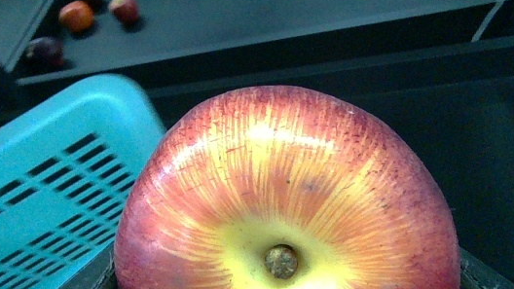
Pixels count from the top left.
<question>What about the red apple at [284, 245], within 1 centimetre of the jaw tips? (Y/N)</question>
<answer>N</answer>
